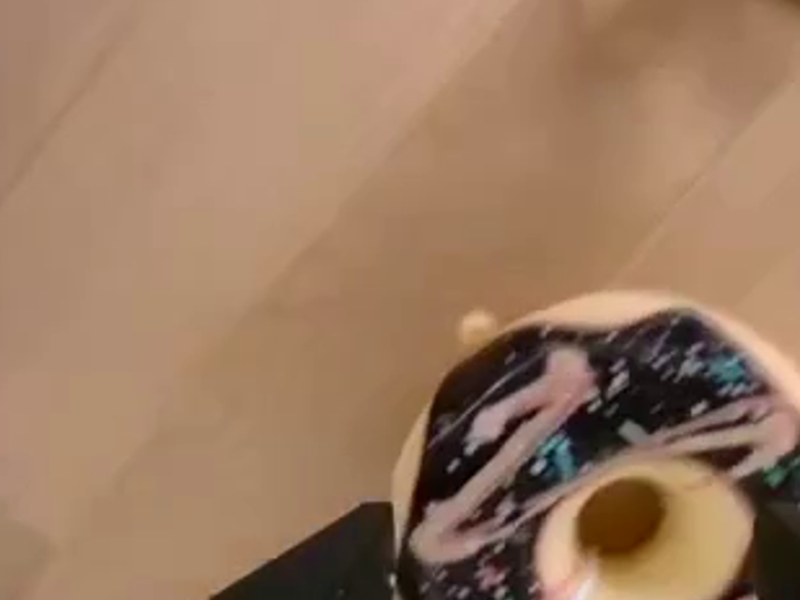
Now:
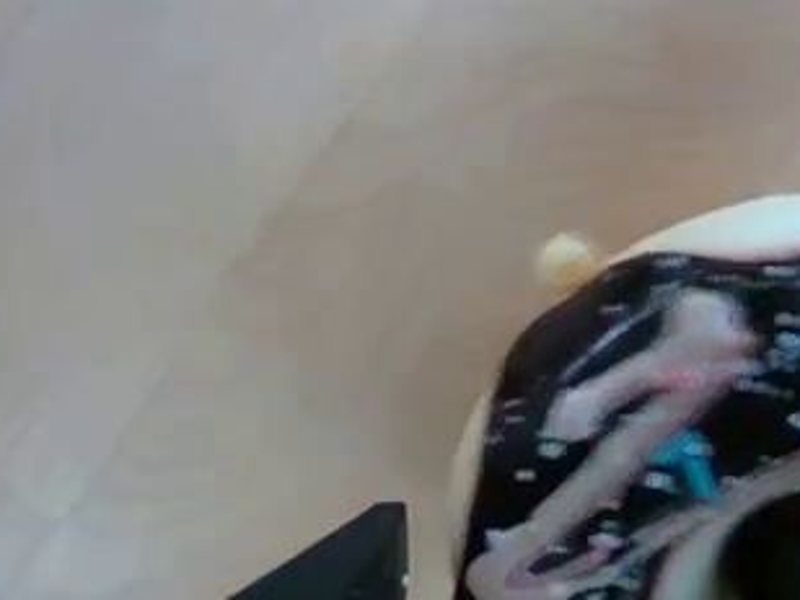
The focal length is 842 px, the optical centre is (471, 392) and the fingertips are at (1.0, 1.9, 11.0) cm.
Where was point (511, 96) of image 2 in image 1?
[434, 225]
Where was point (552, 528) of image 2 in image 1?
[471, 501]
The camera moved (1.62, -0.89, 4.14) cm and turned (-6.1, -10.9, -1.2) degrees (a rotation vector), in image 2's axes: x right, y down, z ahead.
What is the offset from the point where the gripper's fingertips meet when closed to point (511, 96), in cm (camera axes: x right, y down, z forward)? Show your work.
Match in image 1: (434, 225)
Lens distortion: small
Without the rotation = (434, 225) rotated by (6.1, 10.9, 1.2) degrees = (601, 128)
Parallax in x = 601 - 511 = 90 px
Pixels from centre = 601 - 471 = 130 px
Depth = (focal length * move right - pixels from centre * move ahead) / parallax = (842 * 1.62 - 130 * 4.14) / 90 = (1364.04 - 538.2) / 90 = 825.84 / 90 = 9.2 cm
Right of the camera = (x - centre x) * depth / focal length = (511 - 471) * 9.2 / 842 = 0.4 cm
Down from the camera = (y - centre y) * depth / focal length = (96 - 392) * 9.2 / 842 = -3.2 cm
Offset = (right, down, depth) - fingertips = (0.4, -3.2, 9.2) - (1.0, 1.9, 11.0) = (-0.6, -5.1, -1.8) cm
Would the fingertips close on that exact spot? no
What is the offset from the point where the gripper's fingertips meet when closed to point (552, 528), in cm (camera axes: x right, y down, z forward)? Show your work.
Match in image 1: (471, 501)
Lens distortion: small
Without the rotation = (471, 501) rotated by (6.1, 10.9, 1.2) degrees = (631, 413)
Parallax in y = 413 - 528 = -115 px
Pixels from centre = 413 - 392 = 21 px
Depth = (focal length * move down - pixels from centre * move ahead) / parallax = (842 * (-0.89) - 21 * 4.14) / (-115) = (-749.38 - 86.94) / (-115) = -836.32 / (-115) = 7.3 cm
Right of the camera = (x - centre x) * depth / focal length = (552 - 471) * 7.3 / 842 = 0.7 cm
Down from the camera = (y - centre y) * depth / focal length = (528 - 392) * 7.3 / 842 = 1.2 cm
Offset = (right, down, depth) - fingertips = (0.7, 1.2, 7.3) - (1.0, 1.9, 11.0) = (-0.3, -0.7, -3.7) cm
Would the fingertips close on that exact spot? no
